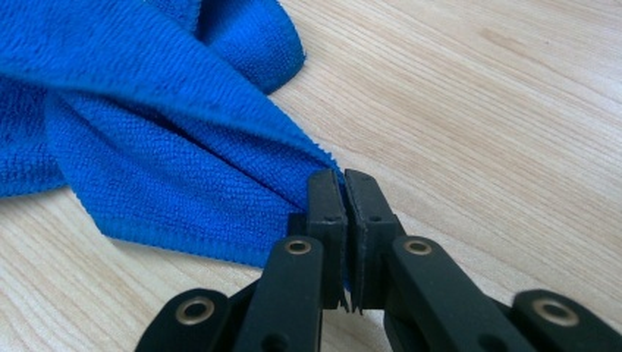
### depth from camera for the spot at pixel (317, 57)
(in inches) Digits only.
5.9

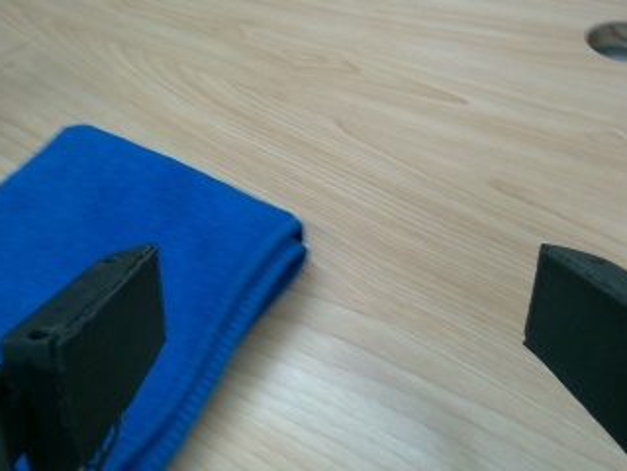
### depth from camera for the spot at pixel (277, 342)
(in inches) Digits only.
6.6

